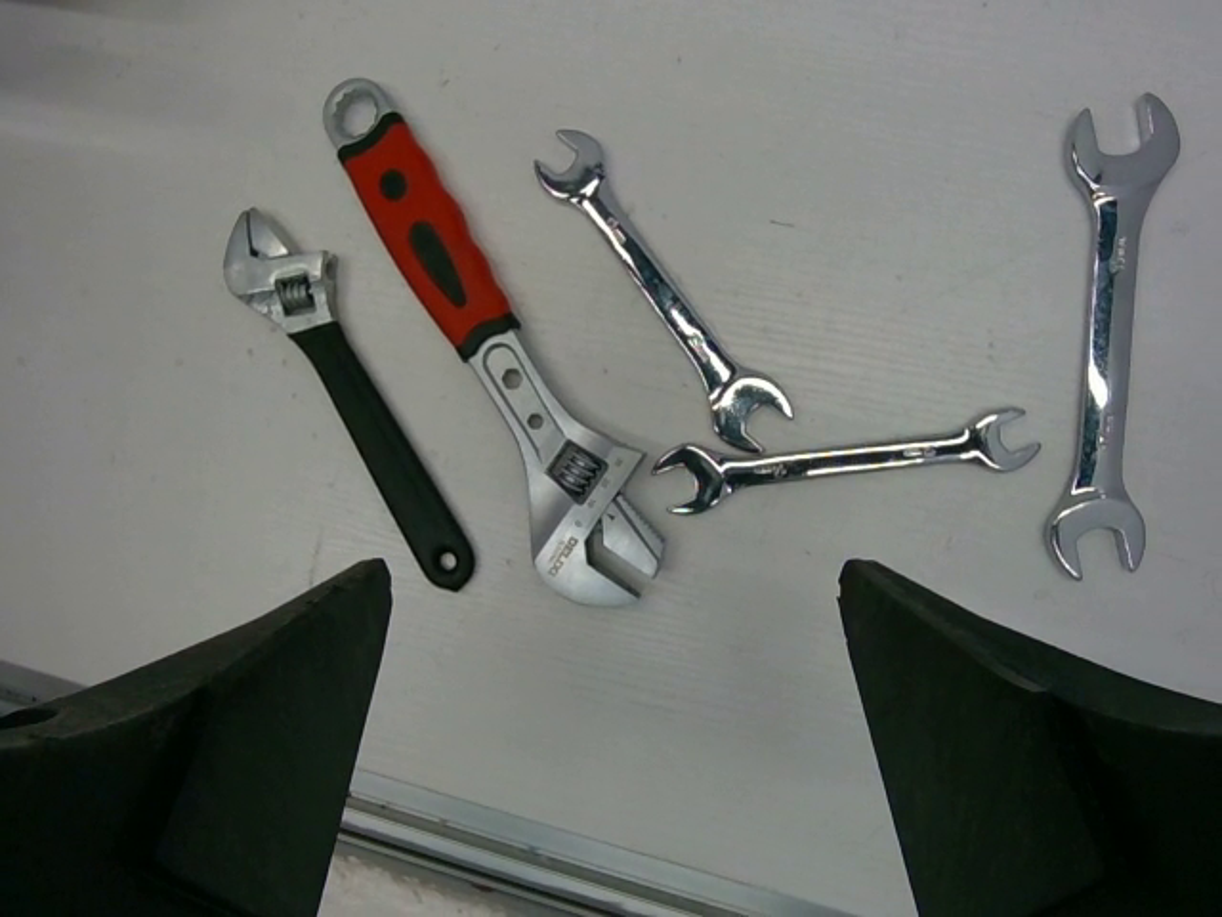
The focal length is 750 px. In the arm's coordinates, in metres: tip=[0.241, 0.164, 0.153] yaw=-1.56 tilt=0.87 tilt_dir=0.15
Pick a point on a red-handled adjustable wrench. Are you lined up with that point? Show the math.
Red-handled adjustable wrench: pixel (579, 469)
Going straight down, the gripper lands at: (679, 527)
Error right in the picture ≈ -0.040 m
Error up in the picture ≈ 0.024 m
Picture right, in the arm's axes = (cos(yaw), sin(yaw)) = (cos(-1.56), sin(-1.56)) = (0.011, -1.000)
Picture up, in the arm's axes = (-sin(yaw), cos(yaw)) = (1.000, 0.011)
Move = error right × picture right + error up × picture up = -0.040 × (0.011, -1.000) + 0.024 × (1.000, 0.011) = (0.024, 0.040) m
Target = tip + move = (0.241, 0.164) + (0.024, 0.040) = (0.265, 0.204) m
Distance to move = √(0.024² + 0.040²) = 0.047 m
Lined up (within 0.02 m)? 0.047 ≥ 0.02, so no
